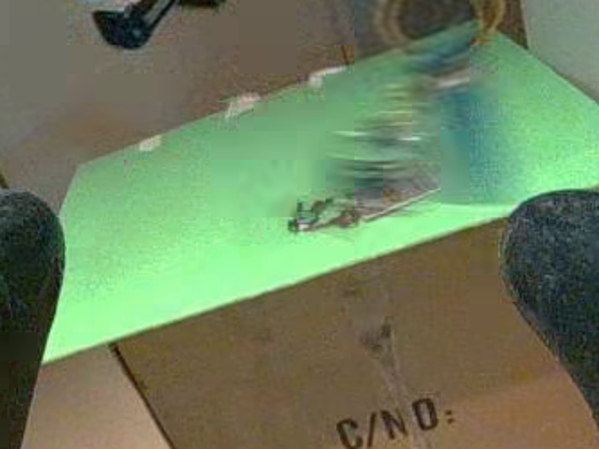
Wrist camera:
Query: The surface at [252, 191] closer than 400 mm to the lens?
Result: Nope
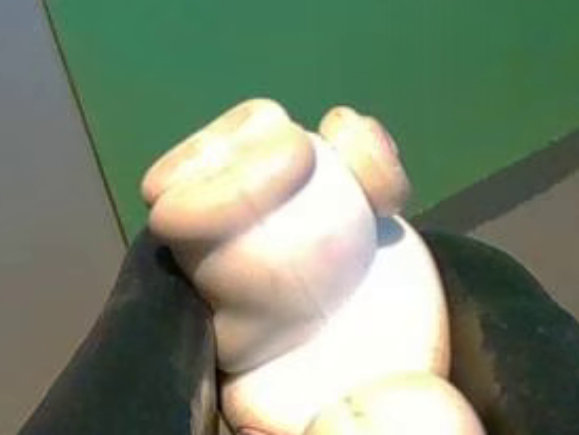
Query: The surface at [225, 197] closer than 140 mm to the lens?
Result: Yep
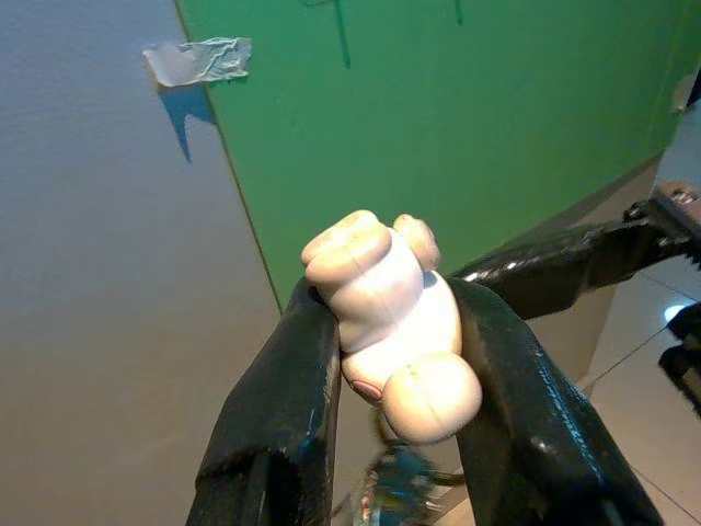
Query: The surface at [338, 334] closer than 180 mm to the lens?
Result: Yep
